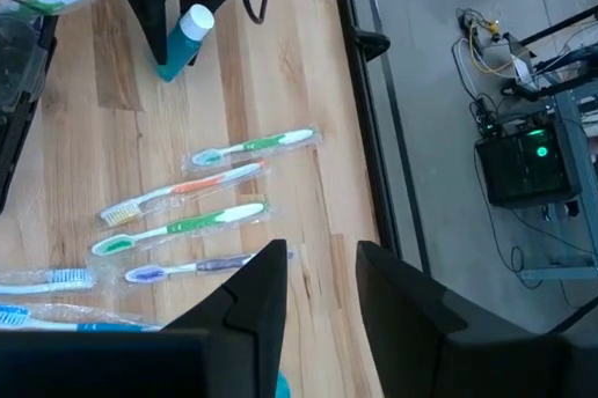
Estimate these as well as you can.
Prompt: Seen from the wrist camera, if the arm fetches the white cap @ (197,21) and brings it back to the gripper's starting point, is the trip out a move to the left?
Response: Yes

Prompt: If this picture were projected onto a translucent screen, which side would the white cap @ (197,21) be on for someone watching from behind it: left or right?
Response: Right

